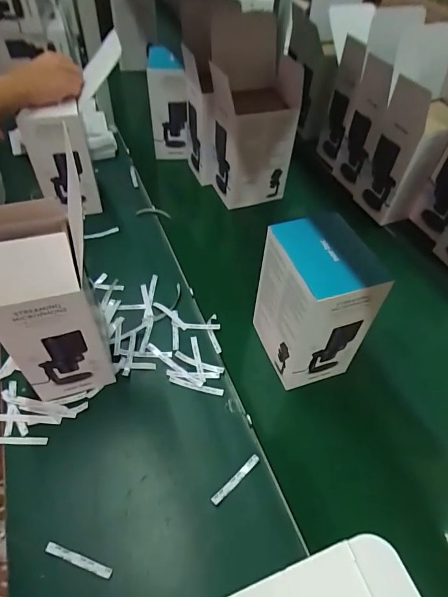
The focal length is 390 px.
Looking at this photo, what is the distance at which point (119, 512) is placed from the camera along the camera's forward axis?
1.702ft

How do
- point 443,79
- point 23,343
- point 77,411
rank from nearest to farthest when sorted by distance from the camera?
1. point 23,343
2. point 77,411
3. point 443,79

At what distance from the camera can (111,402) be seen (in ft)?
2.019

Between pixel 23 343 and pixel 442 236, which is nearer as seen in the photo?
pixel 23 343

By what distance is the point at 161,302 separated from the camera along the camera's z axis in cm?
74.2

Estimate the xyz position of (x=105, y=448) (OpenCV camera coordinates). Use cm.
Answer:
(-17.3, 21.9, 56.8)

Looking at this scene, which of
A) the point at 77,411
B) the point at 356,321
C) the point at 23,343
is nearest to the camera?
the point at 23,343

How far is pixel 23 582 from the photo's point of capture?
0.468 meters

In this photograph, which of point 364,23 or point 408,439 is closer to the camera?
point 364,23

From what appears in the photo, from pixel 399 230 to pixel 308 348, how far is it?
0.533 metres

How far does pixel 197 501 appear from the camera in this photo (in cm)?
52.4

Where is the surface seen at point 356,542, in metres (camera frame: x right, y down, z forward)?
(0.083, 0.152, 0.243)

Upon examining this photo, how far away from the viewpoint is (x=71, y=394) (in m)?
0.614

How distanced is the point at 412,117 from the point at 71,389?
0.799 m

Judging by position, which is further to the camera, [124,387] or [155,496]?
[124,387]

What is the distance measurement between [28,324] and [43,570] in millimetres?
301

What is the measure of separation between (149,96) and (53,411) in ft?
2.624

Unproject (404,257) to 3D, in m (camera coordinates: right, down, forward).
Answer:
(0.445, -0.102, 0.963)

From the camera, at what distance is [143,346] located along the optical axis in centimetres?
69.0

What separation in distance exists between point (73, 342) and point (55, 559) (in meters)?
0.266

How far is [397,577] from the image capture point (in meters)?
0.228

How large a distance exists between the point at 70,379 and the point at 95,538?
215 mm

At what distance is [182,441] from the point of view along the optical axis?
1.919 ft
